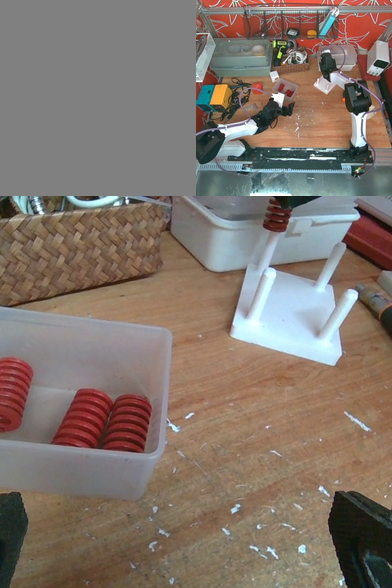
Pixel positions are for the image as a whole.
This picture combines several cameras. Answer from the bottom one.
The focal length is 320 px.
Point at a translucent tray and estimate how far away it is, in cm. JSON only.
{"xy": [30, 457], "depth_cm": 16.3}
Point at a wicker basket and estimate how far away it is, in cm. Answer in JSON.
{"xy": [38, 245], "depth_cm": 30.0}
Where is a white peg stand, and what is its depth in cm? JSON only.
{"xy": [291, 310], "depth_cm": 37.7}
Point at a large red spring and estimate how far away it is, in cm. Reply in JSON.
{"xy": [275, 214], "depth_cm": 35.2}
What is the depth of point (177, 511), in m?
0.216
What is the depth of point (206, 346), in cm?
33.5
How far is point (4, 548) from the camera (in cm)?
8.5
